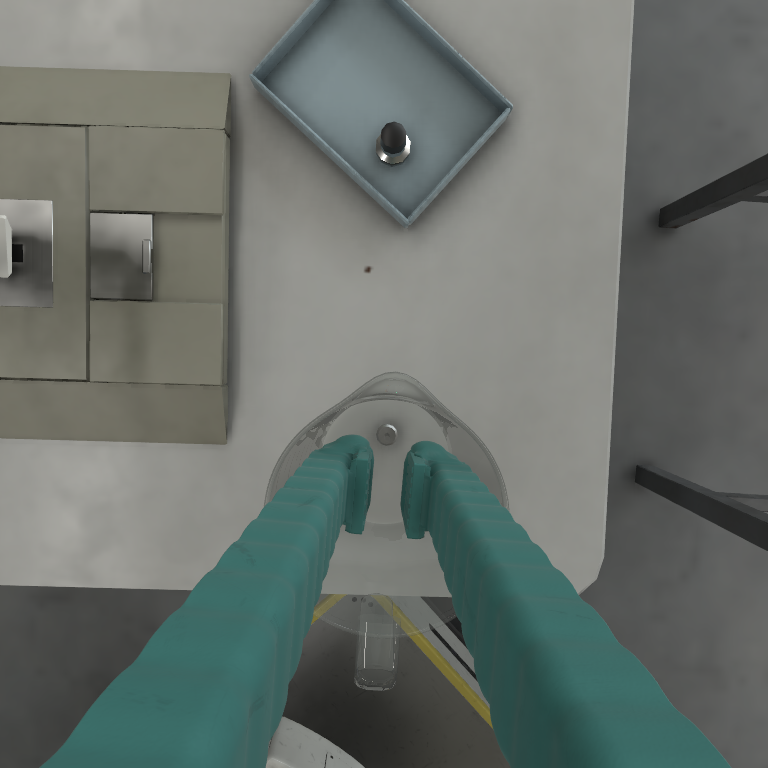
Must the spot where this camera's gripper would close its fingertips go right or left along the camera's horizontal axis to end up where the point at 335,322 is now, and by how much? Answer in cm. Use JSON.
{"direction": "left", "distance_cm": 3.8}

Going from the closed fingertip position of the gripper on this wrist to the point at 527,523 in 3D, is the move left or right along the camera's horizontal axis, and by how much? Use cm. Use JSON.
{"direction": "right", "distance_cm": 10.7}

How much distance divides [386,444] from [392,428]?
0.013 m

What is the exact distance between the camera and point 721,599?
1.195m

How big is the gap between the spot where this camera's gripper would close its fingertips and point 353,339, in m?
0.138

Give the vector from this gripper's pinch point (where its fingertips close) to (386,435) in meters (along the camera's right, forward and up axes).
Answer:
(0.000, 0.085, 0.018)

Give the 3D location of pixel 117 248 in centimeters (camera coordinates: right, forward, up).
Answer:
(-18.8, 38.1, 9.6)

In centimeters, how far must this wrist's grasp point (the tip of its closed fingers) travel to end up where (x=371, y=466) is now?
1.4

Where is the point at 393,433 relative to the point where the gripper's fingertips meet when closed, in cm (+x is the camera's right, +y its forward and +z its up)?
(0.5, 9.7, 1.9)

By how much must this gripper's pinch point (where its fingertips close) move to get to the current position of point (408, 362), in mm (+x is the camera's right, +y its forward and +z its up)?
(16, 104, 71)

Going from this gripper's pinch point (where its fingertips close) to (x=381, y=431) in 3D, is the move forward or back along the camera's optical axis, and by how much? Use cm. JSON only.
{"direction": "forward", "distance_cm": 9.7}

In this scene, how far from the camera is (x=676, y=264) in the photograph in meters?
1.151

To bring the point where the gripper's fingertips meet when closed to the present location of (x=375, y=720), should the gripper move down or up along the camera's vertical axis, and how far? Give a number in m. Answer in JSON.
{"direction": "down", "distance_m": 0.518}

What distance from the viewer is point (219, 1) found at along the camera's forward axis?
0.386 meters

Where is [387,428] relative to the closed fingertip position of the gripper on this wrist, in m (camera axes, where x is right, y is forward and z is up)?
(0.001, 0.097, 0.022)

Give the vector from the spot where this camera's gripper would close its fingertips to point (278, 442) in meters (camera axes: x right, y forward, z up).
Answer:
(-0.081, 0.108, 0.011)

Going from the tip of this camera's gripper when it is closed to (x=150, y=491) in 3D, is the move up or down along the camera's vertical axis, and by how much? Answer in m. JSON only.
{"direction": "down", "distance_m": 0.026}

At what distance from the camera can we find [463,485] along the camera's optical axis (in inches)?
9.30
